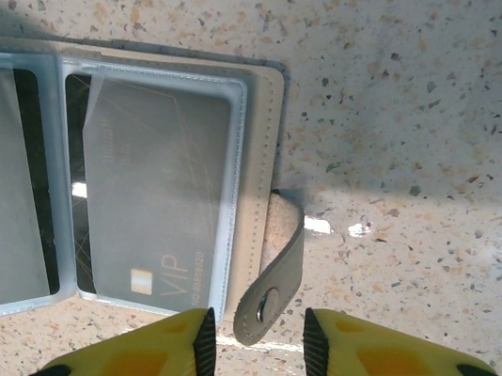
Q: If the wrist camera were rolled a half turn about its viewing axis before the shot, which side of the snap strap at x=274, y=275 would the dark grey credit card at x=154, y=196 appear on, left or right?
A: right
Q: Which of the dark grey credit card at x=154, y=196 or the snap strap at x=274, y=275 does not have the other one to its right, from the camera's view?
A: the snap strap
